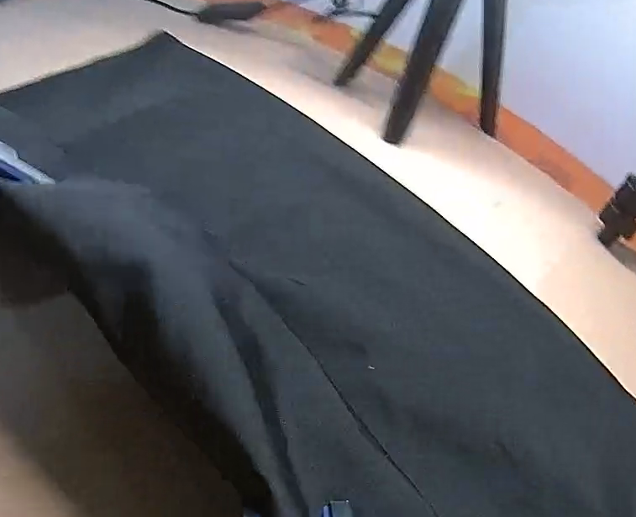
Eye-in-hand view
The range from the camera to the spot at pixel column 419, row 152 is 33.1 centimetres.
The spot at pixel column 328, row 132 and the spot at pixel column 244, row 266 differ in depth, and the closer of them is the spot at pixel column 244, row 266.
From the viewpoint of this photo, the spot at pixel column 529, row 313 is 23.8 centimetres away.
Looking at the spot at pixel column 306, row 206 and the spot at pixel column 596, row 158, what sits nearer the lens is the spot at pixel column 306, row 206.
